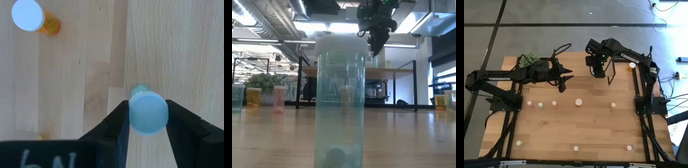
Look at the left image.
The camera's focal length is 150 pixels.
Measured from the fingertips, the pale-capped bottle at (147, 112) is 0.5 in away.
